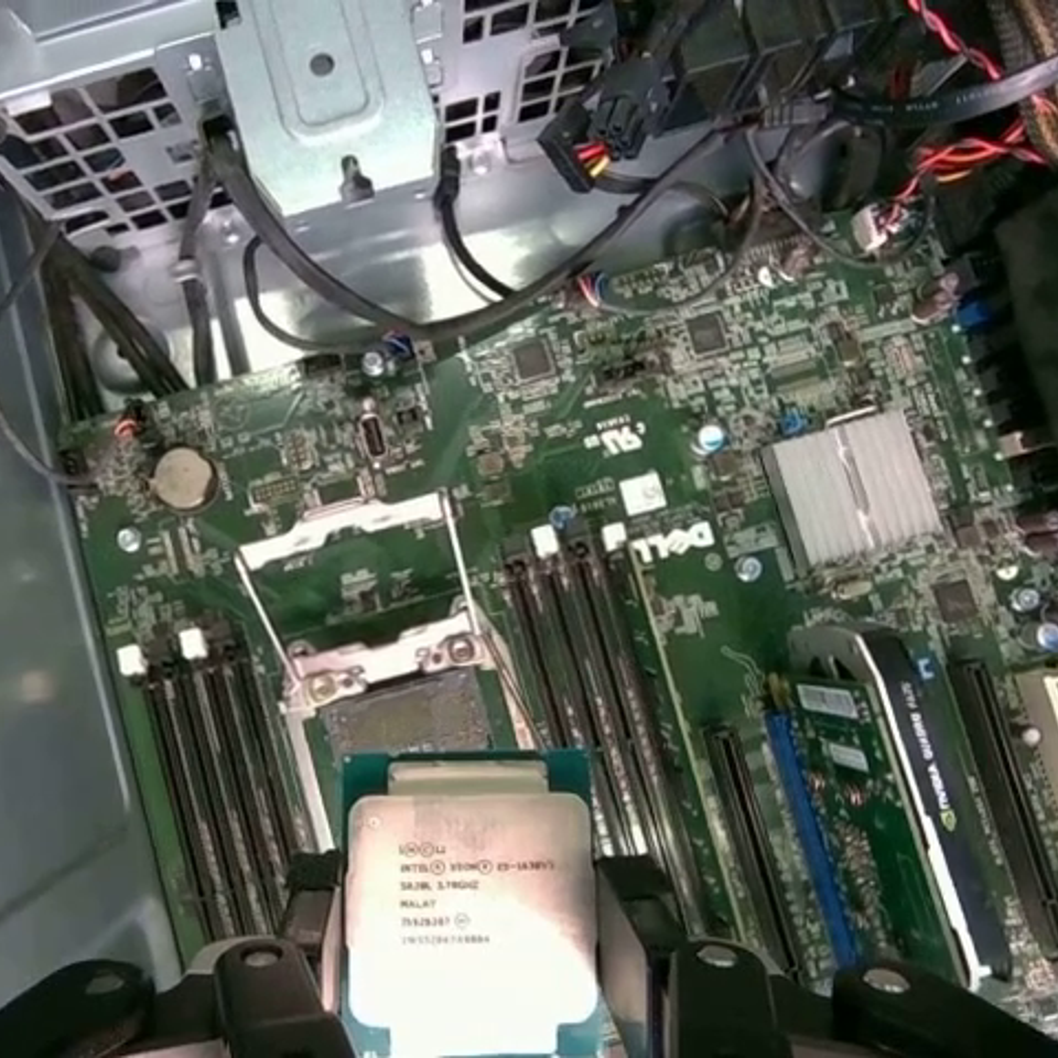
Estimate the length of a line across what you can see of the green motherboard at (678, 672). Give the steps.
Physical span ≈ 29.8 cm
Edge pixels: (131, 741), (1056, 625)
Apparent span = √((1056 − 131)² + (741 − 625)²) = 932 px
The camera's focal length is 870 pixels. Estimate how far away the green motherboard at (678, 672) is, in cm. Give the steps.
Depth = focal length × physical span / apparent span = 870 × 29.8 / 932 = 27.8 cm
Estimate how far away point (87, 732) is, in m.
0.265
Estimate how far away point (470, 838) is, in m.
0.142
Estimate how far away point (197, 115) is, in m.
0.253
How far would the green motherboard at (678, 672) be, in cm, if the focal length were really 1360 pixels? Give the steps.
Depth = focal length × physical span / apparent span = 1360 × 29.8 / 932 = 43.5 cm
